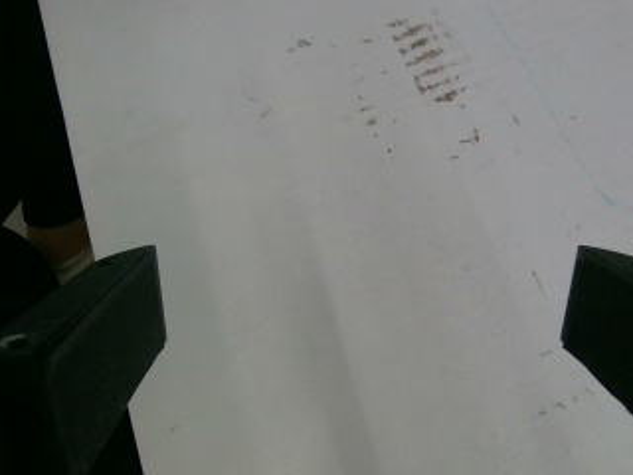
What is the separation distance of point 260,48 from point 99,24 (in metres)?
0.112

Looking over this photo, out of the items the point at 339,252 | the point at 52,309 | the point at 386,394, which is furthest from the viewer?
the point at 339,252

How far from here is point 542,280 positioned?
0.249 metres

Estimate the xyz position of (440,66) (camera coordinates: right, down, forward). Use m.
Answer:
(0.084, -0.116, 0.288)

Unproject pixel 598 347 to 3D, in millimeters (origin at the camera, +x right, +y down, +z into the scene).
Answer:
(57, 22, 85)

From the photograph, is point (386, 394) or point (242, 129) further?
point (242, 129)

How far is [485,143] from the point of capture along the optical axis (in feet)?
0.894

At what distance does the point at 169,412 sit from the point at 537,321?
0.209m

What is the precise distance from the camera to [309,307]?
0.243m

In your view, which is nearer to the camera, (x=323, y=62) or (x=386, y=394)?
(x=386, y=394)

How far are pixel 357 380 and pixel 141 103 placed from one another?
0.713 feet

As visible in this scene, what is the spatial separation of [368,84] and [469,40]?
0.263ft

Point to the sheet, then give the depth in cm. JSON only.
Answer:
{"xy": [370, 246], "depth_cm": 25.3}

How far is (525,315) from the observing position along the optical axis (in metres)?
0.243

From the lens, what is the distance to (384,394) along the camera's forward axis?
23.0 centimetres

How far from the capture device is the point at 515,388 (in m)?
0.232

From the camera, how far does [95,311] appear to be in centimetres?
6.9

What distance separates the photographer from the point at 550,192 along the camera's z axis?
264 millimetres
